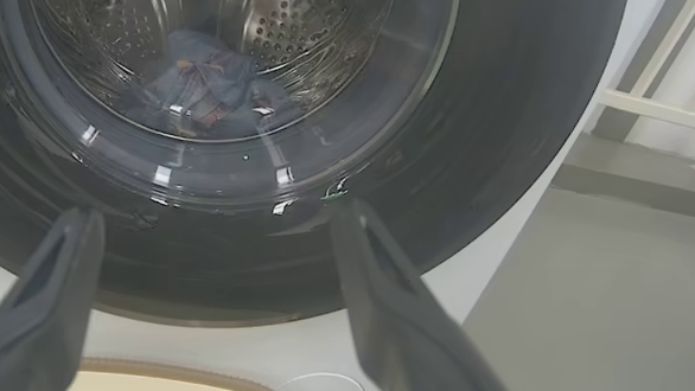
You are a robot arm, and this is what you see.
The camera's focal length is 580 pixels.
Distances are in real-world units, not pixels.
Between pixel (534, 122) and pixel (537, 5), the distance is 76 mm.
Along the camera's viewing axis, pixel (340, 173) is 424 mm out.
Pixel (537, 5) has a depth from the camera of 355 mm.
